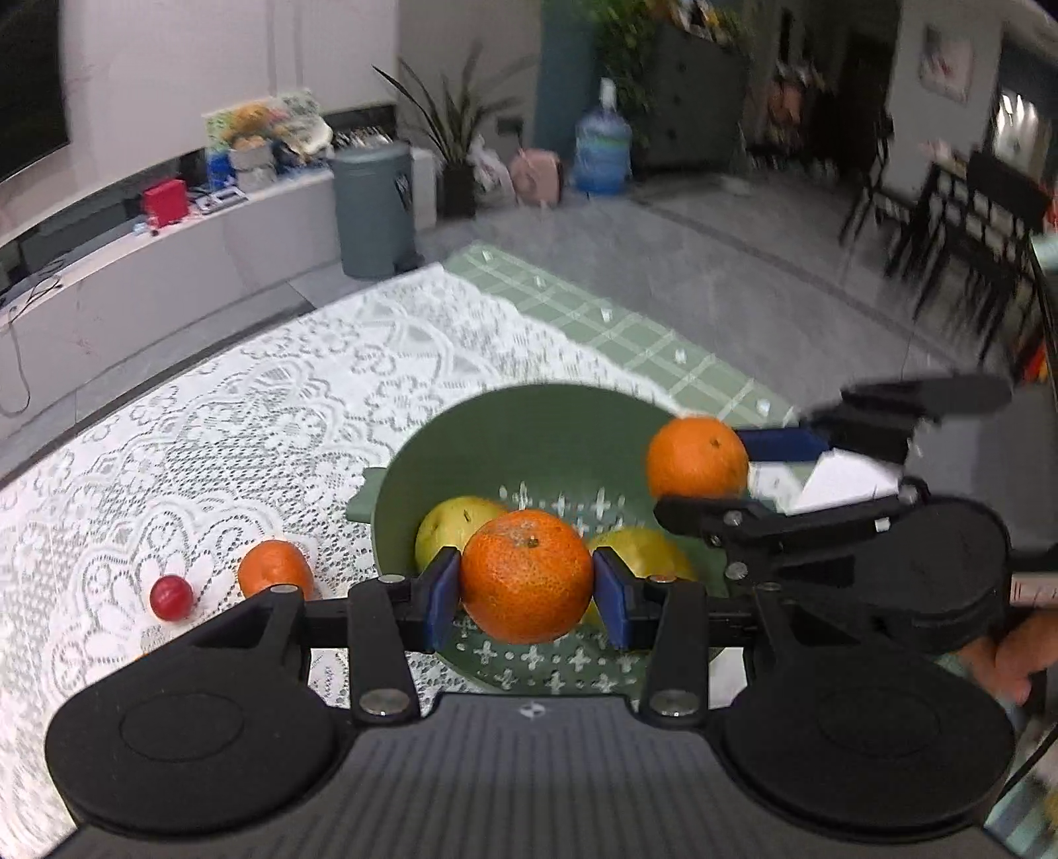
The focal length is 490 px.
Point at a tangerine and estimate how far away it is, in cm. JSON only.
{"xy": [527, 579], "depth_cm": 13.8}
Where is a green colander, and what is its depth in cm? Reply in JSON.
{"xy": [563, 451], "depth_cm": 32.8}
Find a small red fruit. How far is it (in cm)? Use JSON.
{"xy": [170, 595], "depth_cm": 23.7}
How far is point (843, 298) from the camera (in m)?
1.66
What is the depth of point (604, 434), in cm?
31.8
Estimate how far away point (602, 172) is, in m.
2.09
